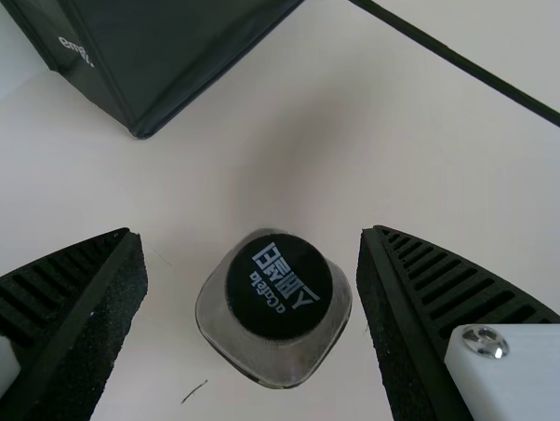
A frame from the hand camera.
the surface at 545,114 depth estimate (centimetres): 36.6
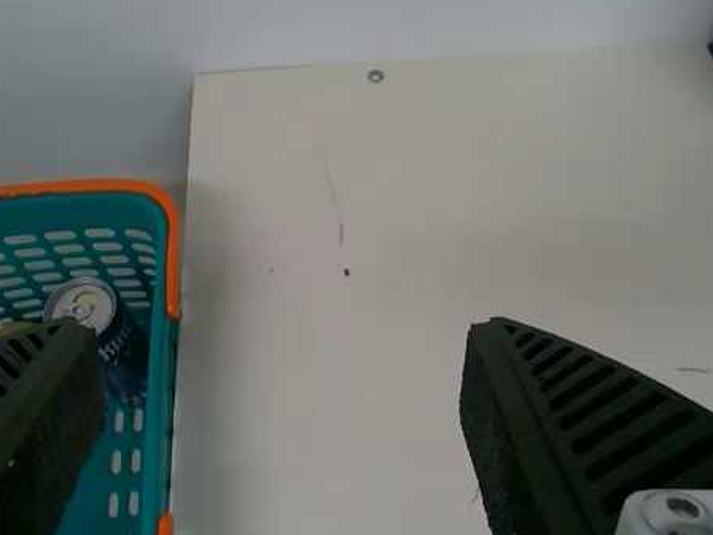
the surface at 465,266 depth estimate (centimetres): 48.3
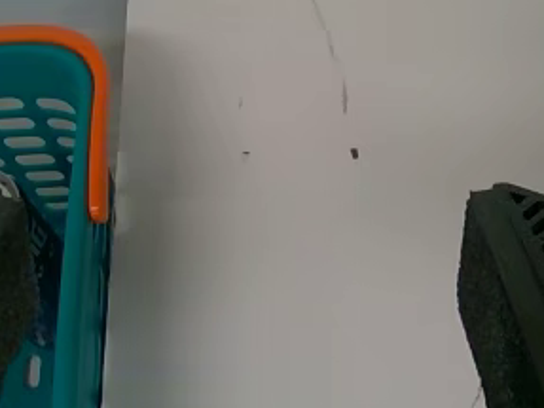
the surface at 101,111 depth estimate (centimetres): 34.2
